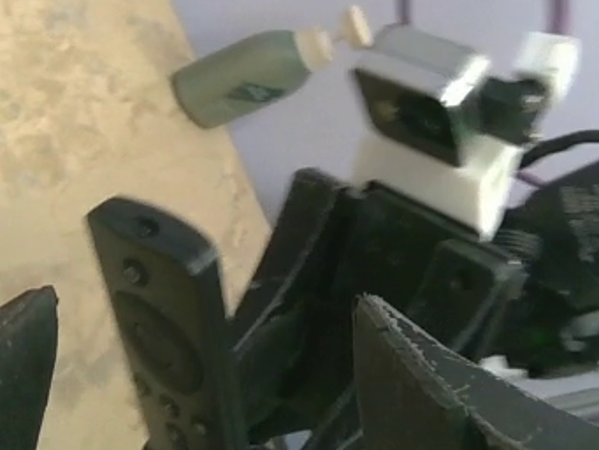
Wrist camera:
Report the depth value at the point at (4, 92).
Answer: About 18.8in.
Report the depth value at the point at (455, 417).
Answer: About 3.3in.
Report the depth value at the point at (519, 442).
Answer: About 3.0in.
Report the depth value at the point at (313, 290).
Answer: About 10.6in.
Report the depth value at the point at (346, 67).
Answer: About 31.2in.
